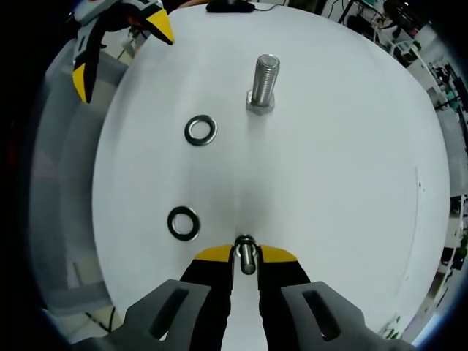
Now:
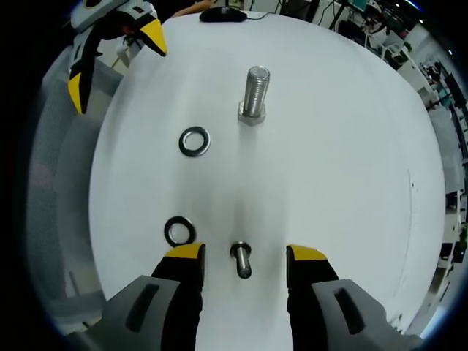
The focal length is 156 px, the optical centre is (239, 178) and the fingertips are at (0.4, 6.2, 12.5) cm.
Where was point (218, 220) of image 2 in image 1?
[223, 211]
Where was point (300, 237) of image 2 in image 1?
[304, 233]
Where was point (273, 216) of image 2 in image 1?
[279, 210]
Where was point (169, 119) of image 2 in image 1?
[175, 108]
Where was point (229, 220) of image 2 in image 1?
[235, 212]
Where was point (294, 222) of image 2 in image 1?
[299, 217]
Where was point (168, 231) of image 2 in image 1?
[171, 221]
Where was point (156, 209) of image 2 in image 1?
[160, 199]
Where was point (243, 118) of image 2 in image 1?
[252, 107]
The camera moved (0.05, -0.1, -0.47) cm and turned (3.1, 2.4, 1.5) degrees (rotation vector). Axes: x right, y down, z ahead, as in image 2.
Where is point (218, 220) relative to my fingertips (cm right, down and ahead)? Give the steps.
Match in image 1: (223, 211)
Lens distortion: small
Corrected for the turn = (223, 211) rotated by (-3.1, -2.4, -1.5) degrees = (217, 221)
Disparity in x = 217 - 218 = -1 px, too small to triangulate
Depth by eye: about 14.9 cm
Right of the camera = (x - centre x) * depth / focal length = (218 - 239) * 14.9 / 156 = -2.0 cm
Down from the camera = (y - centre y) * depth / focal length = (220 - 178) * 14.9 / 156 = 4.0 cm
From the fingertips = (right, down, depth) - fingertips = (-2.0, 4.0, 14.9) - (0.4, 6.2, 12.5) = (-2.4, -2.2, 2.4) cm
Is that point where the fingertips would close? no
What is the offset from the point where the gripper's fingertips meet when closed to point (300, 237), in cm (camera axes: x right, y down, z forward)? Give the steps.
Match in image 1: (304, 233)
Lens distortion: too large to triangulate
Depth by eye: about 14.9 cm
Right of the camera: about 6.5 cm
Down from the camera: about 6.3 cm
From the fingertips = (right, down, depth) - fingertips = (6.5, 6.3, 14.9) - (0.4, 6.2, 12.5) = (6.1, 0.1, 2.4) cm
Is that point where the fingertips would close? no
